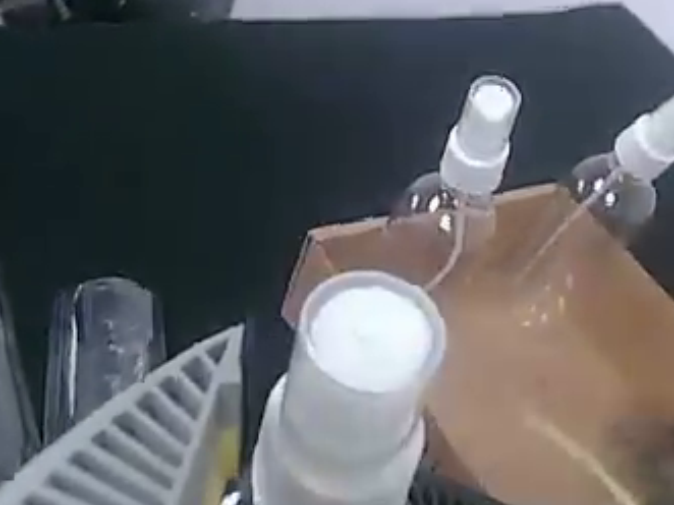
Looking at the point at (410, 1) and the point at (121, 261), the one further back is the point at (410, 1).
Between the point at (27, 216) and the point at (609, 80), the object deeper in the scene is the point at (609, 80).
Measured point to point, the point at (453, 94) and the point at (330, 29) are 3.6 inches apart.
